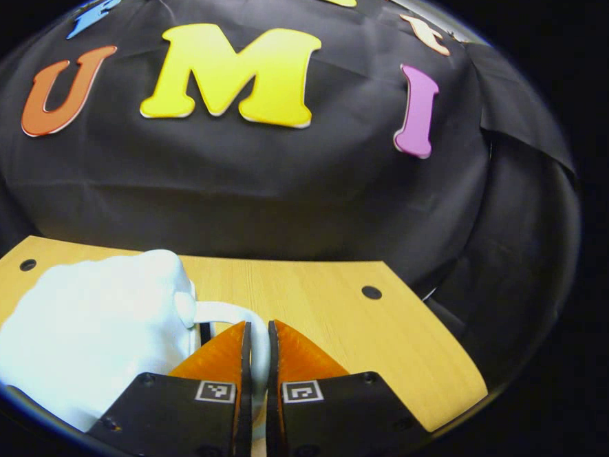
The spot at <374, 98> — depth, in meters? 0.40 meters
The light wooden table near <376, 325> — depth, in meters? 0.36 meters
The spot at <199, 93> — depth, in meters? 0.30 meters
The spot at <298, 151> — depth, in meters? 0.41 meters
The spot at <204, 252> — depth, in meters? 0.46 meters
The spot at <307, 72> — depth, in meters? 0.34 meters
